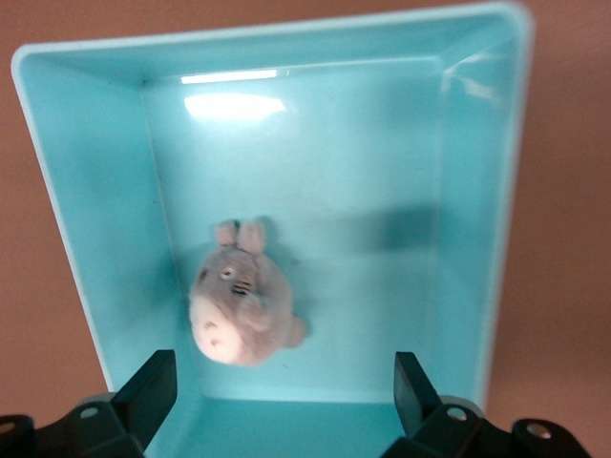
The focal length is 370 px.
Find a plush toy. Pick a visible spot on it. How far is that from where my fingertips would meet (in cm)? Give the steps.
Where the fingertips would meet: pixel (285, 372), depth ≈ 16.4 cm
Plush toy: pixel (241, 302), depth ≈ 25.1 cm
Ahead = object depth − fingertip depth = 25.1 − 16.4 = 8.7 cm
Right of the fingertips ≈ -3.5 cm
Down from the fingertips ≈ -1.5 cm
Total distance = √(ahead² + right² + down²) = √(8.7² + (-3.5)² + (-1.5)²) = 9.5 cm
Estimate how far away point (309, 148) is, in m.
0.275
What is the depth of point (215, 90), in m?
0.268
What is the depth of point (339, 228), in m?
0.294
